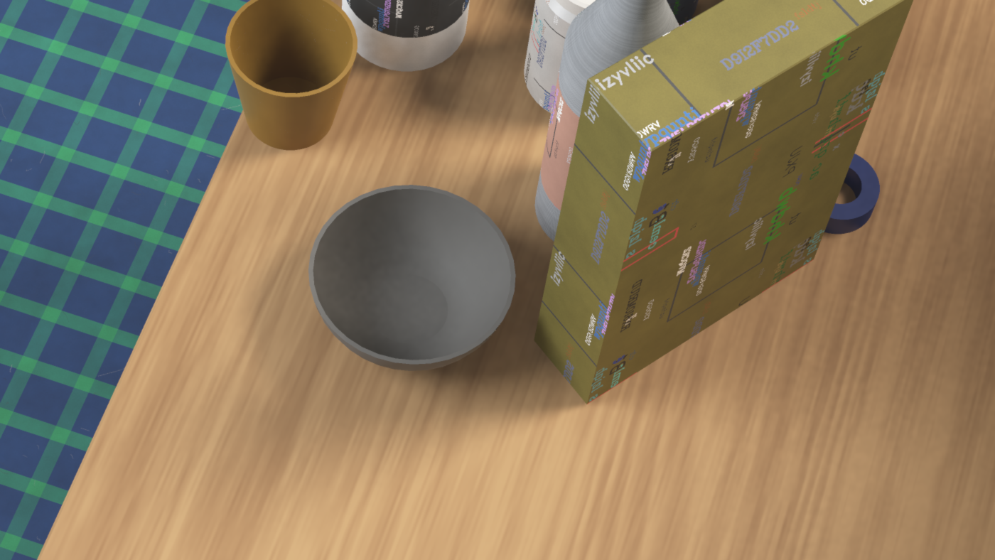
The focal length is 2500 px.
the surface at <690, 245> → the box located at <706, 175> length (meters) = 0.08
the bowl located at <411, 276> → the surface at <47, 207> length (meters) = 0.85
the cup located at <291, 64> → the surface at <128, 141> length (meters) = 0.78
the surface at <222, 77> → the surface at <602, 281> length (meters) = 1.08
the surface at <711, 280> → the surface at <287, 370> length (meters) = 0.28
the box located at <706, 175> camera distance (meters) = 1.44
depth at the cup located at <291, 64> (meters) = 1.71
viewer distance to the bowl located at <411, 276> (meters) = 1.65
